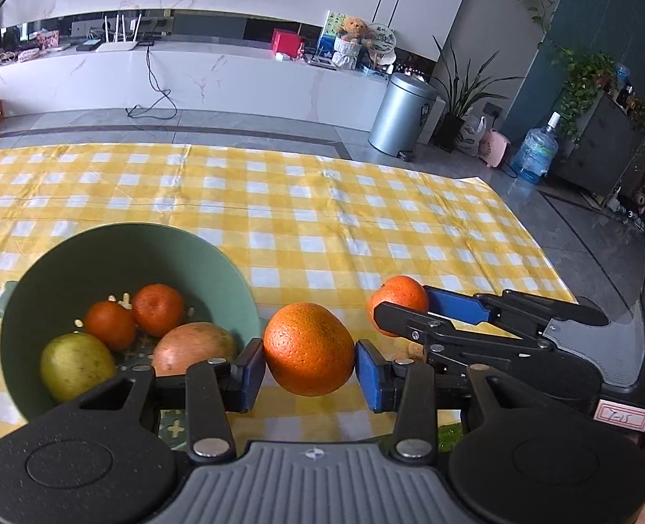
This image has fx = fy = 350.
Point (360, 82) is how far from the camera?
(A) 0.74 m
(B) 1.59 m
(B)

Point (234, 32) to point (367, 19), how far?
(A) 0.72 m
(B) 0.39 m
(A)

Estimate depth: point (234, 32).
(A) 2.27 m
(B) 1.49 m
(C) 0.98 m
(B)

